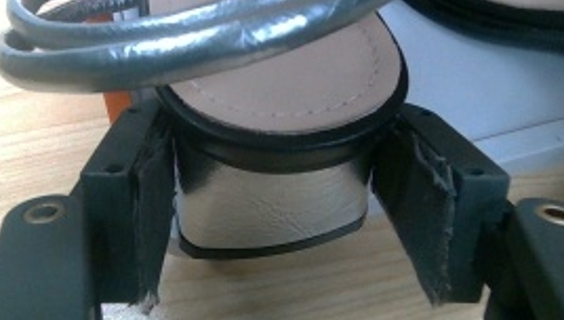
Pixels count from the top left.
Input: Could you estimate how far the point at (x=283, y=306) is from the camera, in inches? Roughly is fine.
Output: I'd say 5 inches.
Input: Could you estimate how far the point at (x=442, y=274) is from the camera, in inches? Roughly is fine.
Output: I'd say 3 inches.
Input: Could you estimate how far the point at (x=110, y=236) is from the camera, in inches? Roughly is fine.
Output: I'd say 3 inches.
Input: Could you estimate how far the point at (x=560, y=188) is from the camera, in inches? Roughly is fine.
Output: I'd say 6 inches.
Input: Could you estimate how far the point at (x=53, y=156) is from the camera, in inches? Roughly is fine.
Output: I'd say 6 inches.
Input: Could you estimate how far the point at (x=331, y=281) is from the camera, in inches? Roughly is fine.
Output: I'd say 5 inches.
